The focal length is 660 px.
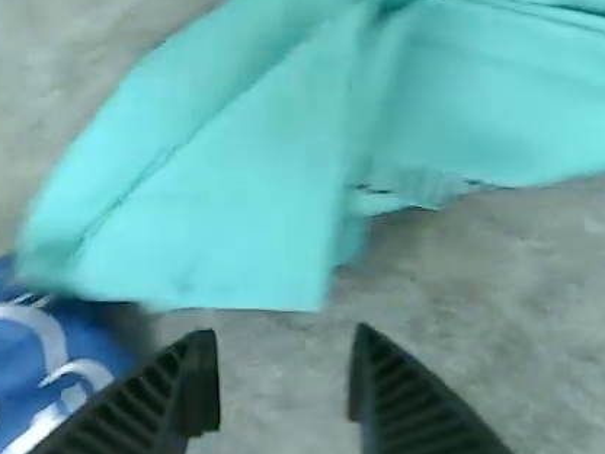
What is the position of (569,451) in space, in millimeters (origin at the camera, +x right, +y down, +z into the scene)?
(104, 88, 266)

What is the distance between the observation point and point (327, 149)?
223 mm

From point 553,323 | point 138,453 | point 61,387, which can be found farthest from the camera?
point 553,323

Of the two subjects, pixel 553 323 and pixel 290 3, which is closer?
pixel 290 3

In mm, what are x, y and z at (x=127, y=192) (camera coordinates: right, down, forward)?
(-64, -13, 237)

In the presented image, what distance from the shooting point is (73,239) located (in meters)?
0.244

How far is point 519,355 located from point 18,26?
256 millimetres

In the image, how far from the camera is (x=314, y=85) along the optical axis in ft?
0.729

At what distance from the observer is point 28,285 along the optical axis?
245 millimetres

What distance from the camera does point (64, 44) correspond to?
28.5 centimetres

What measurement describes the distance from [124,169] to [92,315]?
0.200 feet

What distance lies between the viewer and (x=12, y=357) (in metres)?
0.223

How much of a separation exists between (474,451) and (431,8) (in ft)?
0.558

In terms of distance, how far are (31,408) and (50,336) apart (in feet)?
0.083

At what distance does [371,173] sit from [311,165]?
0.030 metres

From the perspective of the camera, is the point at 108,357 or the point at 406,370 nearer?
the point at 406,370

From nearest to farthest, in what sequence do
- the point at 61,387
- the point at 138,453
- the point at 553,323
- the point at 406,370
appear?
the point at 138,453 → the point at 406,370 → the point at 61,387 → the point at 553,323

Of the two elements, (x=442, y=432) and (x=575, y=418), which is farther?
(x=575, y=418)

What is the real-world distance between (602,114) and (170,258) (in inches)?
6.21

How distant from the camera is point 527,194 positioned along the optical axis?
0.871 feet

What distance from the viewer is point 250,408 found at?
0.278 m

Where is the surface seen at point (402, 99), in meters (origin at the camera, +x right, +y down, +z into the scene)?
(0.036, -0.046, 0.240)

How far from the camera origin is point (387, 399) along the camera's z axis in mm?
110
